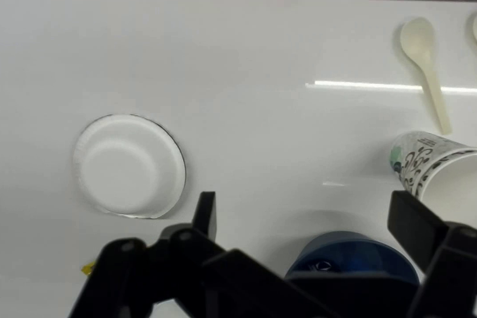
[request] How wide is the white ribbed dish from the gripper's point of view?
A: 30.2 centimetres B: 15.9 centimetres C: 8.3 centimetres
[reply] B
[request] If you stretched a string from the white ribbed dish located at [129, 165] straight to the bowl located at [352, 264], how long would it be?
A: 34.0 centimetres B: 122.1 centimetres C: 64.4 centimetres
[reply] A
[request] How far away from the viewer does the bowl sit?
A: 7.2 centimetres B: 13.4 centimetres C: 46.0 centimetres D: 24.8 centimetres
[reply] C
